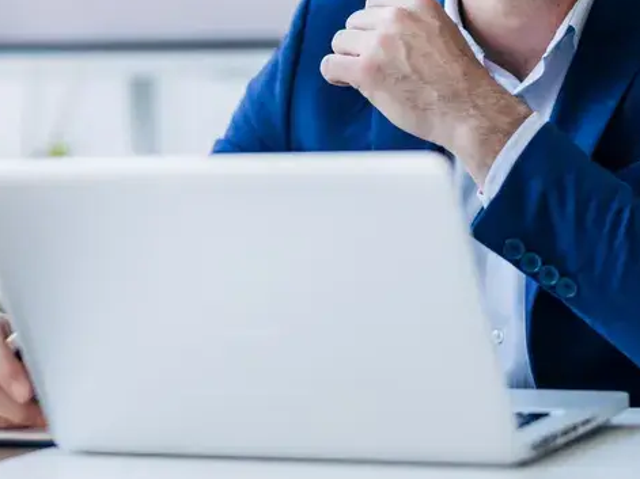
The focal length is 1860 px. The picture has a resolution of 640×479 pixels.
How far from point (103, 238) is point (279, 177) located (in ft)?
0.44

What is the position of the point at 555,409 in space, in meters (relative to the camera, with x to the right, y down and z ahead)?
(0.17, 0.12, 1.34)

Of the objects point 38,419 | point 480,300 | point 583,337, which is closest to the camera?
point 480,300

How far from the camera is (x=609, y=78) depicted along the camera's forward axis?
171 cm

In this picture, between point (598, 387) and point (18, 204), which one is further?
point (598, 387)

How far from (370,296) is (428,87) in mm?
442

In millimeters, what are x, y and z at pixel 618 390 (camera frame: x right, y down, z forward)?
(265, 133, 1669)

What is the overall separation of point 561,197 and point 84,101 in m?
2.30

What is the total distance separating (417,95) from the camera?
1.52 m

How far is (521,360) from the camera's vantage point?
1.68 meters

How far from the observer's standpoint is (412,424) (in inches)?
45.4

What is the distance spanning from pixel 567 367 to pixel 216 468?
21.6 inches

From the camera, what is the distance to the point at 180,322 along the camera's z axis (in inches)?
45.8

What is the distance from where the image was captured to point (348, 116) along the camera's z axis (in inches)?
73.0

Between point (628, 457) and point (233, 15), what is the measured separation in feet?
6.43

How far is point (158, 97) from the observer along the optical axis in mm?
3511

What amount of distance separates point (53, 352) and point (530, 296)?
55 cm

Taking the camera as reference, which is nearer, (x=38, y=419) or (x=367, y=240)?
(x=367, y=240)

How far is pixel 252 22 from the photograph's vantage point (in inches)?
120

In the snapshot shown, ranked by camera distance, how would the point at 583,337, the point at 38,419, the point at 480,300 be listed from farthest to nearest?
the point at 583,337
the point at 38,419
the point at 480,300

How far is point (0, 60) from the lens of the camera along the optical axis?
3.13 meters

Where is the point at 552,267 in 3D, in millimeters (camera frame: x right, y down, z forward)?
(177, 21, 1426)
